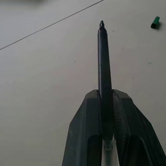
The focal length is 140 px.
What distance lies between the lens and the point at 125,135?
0.194 feet

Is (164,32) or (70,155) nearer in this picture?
(70,155)

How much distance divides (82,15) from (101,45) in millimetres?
201

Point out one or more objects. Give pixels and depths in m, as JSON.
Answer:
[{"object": "slim dark green-black marker", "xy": [104, 74], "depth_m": 0.096}]

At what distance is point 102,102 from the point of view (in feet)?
0.282

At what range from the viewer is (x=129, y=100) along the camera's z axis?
0.073 m

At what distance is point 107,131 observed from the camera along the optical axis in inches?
3.16

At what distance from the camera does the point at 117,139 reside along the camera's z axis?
72 millimetres

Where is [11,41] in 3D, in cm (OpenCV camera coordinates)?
(-12.9, -7.5, 25.3)

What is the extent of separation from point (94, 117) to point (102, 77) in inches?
1.43

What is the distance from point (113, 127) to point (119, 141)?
13mm

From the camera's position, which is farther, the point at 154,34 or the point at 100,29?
the point at 154,34

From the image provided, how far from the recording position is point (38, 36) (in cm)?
25.2

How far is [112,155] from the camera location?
9.0cm

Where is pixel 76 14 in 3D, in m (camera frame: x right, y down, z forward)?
(-0.013, -0.139, 0.279)

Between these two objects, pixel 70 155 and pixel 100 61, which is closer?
pixel 70 155

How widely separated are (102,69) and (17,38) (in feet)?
0.714

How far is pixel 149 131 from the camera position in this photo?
6.0cm
